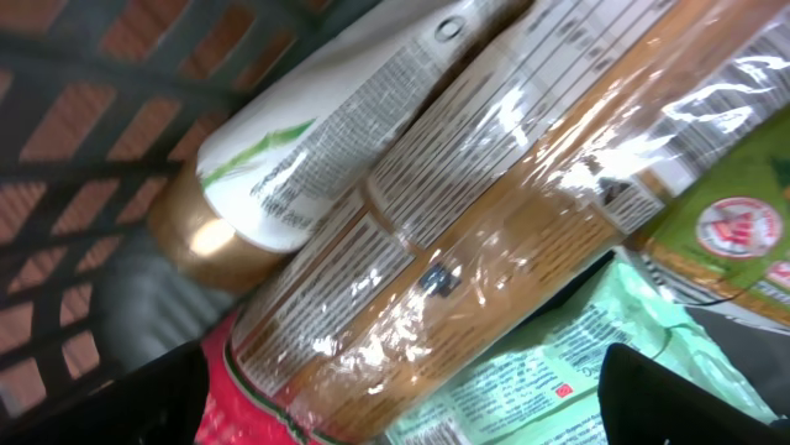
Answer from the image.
[request] With a horizontal ruler's zero at the left edge of the photo, which has the larger reading, the green packet at 520,399 or the barcode at 711,125?
[reply] the barcode
[request] If the green packet at 520,399 were pushed a little toward the left edge of the frame, would it get farther from the centre?
[reply] no
[request] Which edge of the barcode at 711,125, left or right as the camera sees it, should a person grab to hold it at the end nearest the gripper?
[reply] left
[request] Would a student be correct in claiming the camera is closer to the barcode at 711,125 than to the green packet at 520,399?
[reply] yes
